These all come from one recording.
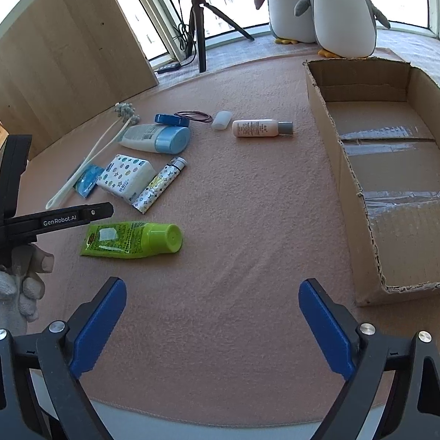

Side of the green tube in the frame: left.
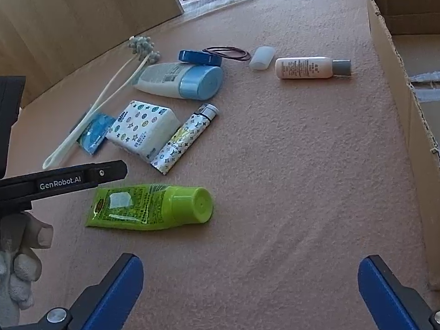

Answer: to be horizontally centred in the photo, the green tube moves right.
